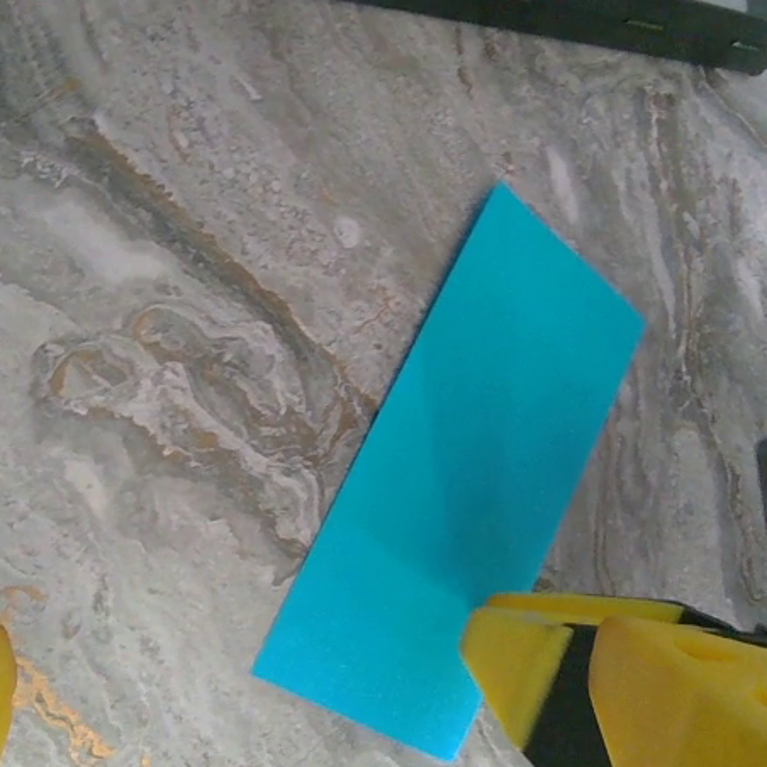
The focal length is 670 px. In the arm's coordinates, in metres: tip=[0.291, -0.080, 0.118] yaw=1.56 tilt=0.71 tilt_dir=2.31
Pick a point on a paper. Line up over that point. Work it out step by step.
Paper: at (469, 492)
Spot straight below the gripper: (95, 542)
Offset right in the image ≈ 0.136 m
Offset up in the image ≈ 0.006 m
Image right, in the arm's axes = (cos(yaw), sin(yaw)) = (cos(1.56), sin(1.56)) = (0.011, 1.000)
Image up, in the arm's axes = (-sin(yaw), cos(yaw)) = (-1.000, 0.011)
Move = offset right × image right + offset up × image up = 0.136 × (0.011, 1.000) + 0.006 × (-1.000, 0.011) = (-0.005, 0.136) m
Goal = tip + move = (0.291, -0.080) + (-0.005, 0.136) = (0.286, 0.056) m
Length of the move = √((-0.005)² + 0.136²) = 0.136 m
Lined up before the move (within 0.02 m)? 0.136 ≥ 0.02, so no
